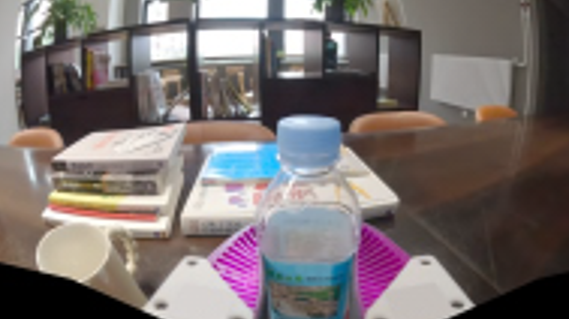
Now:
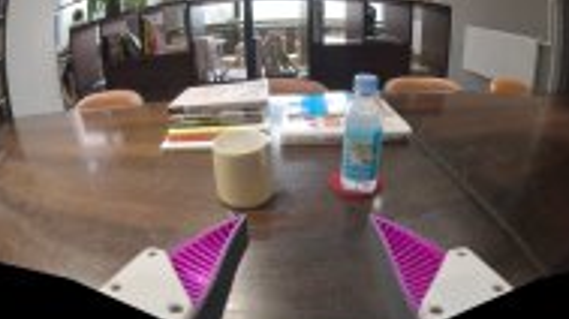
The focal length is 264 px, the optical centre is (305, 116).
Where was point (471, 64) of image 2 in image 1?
[439, 94]
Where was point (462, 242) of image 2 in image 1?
out of view
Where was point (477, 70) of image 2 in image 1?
[447, 100]
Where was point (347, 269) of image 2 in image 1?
out of view
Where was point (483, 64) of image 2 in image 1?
[453, 93]
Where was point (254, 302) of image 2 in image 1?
out of view
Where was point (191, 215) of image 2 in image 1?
out of view
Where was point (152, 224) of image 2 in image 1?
out of view
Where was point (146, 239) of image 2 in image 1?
out of view
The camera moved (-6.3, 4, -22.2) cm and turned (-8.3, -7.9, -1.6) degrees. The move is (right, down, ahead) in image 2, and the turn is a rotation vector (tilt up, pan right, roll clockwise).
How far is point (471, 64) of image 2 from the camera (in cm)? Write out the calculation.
In image 1: (439, 94)
Lens distortion: too large to triangulate
Depth by eye: about 341.4 cm
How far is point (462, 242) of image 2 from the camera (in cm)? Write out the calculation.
In image 1: out of view, so can't triangulate
Depth by eye: about 26.6 cm
